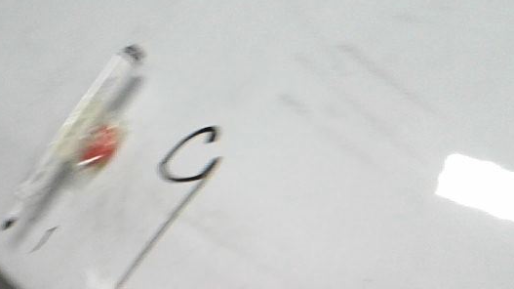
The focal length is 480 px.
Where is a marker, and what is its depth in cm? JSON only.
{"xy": [60, 153], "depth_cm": 33.6}
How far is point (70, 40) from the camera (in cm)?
38.2
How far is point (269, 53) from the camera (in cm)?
30.2
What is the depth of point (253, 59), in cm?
30.6
